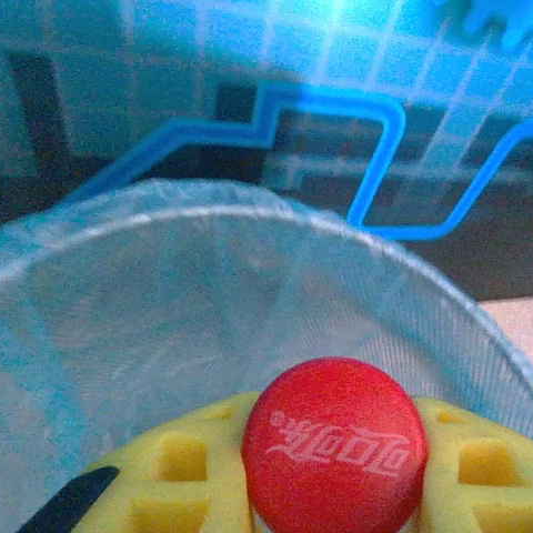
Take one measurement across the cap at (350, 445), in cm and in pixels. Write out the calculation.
Real span: about 3.0 cm
Edge pixels: (242, 445), (426, 445)
Apparent span = 426 - 242 = 184 px
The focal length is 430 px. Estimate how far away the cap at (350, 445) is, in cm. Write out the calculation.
Distance = focal length * real span / apparent span = 430 * 3.0 / 184 = 7.0 cm
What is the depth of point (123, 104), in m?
0.261
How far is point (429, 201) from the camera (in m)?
0.415
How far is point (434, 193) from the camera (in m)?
0.408
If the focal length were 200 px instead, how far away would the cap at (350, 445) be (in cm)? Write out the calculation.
Distance = focal length * real span / apparent span = 200 * 3.0 / 184 = 3.3 cm
